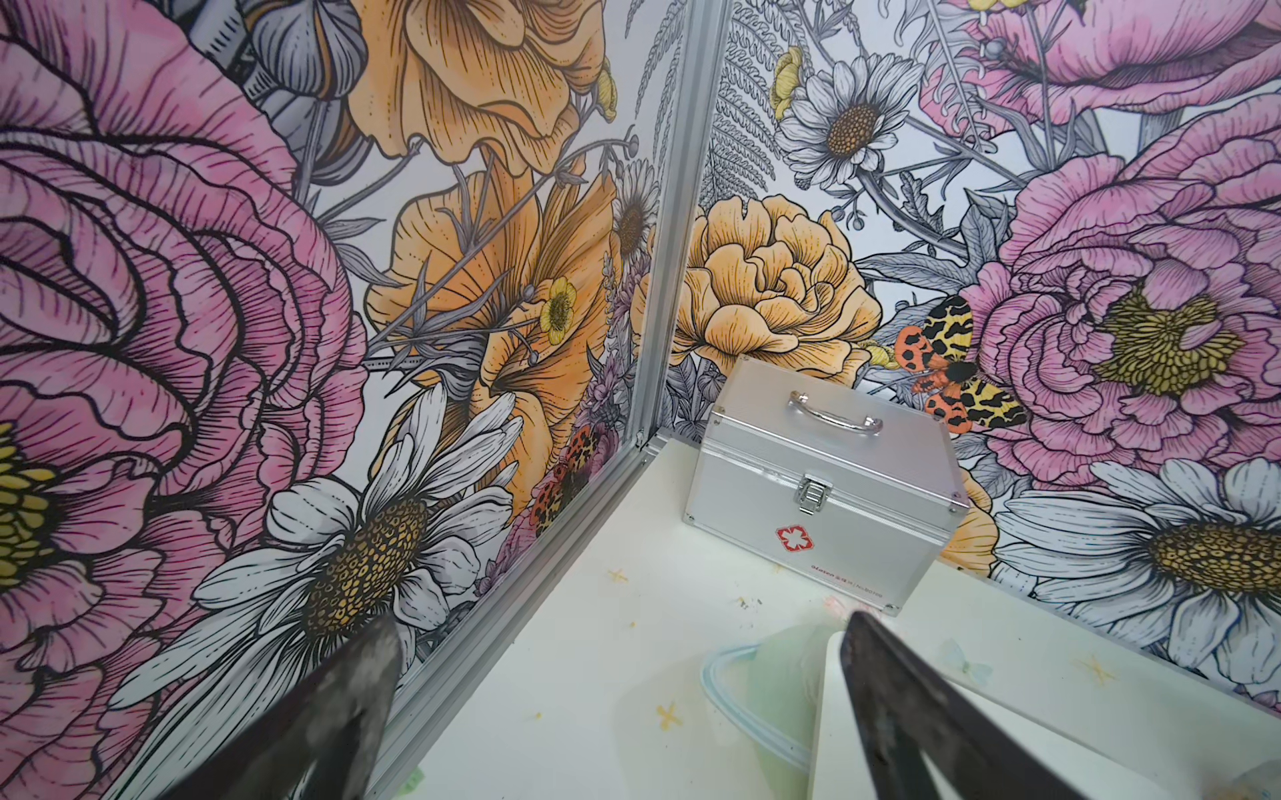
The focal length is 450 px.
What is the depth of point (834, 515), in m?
0.471
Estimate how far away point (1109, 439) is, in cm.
46.2
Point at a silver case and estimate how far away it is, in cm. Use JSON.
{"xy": [825, 478], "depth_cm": 46.0}
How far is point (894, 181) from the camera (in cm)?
47.2
